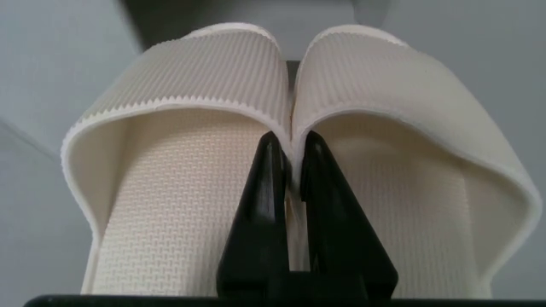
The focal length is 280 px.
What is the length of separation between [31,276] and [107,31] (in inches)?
24.26

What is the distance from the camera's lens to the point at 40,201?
67.5 cm

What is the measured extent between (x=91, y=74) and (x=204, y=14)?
7.70 inches

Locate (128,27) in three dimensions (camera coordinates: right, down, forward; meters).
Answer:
(-0.143, -0.125, 0.280)

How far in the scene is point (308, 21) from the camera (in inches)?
16.55

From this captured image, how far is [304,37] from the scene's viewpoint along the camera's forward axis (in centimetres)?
40.6

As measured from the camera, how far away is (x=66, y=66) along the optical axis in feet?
1.072

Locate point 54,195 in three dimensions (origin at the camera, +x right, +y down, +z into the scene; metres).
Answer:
(-0.534, 0.111, 0.682)

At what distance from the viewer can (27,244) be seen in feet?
2.067

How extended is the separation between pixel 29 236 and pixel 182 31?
60.9cm

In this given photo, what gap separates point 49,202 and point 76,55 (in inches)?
21.17

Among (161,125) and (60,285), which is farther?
(60,285)

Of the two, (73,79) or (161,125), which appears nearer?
(161,125)

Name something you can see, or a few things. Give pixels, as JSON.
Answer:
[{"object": "cream ribbed foam slippers", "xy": [188, 146]}]

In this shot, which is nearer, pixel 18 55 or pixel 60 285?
pixel 18 55

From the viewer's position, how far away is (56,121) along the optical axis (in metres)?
0.420

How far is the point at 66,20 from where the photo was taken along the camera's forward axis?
275 millimetres

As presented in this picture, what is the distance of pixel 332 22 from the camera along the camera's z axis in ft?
1.379
